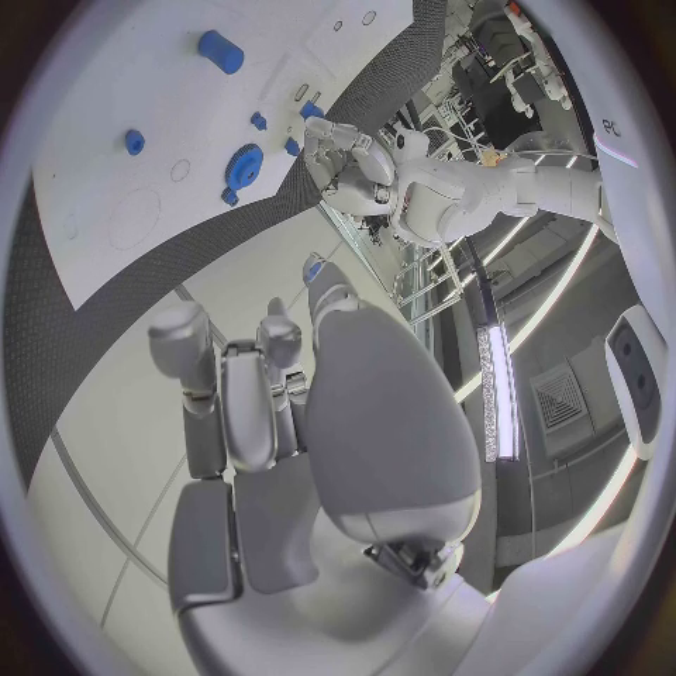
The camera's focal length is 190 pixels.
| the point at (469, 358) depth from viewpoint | 2233 millimetres |
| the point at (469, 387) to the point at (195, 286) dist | 2029 millimetres |
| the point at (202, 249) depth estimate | 299 millimetres |
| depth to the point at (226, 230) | 329 millimetres |
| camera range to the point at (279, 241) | 1165 millimetres |
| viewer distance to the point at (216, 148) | 153 millimetres |
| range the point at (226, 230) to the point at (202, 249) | 61 millimetres |
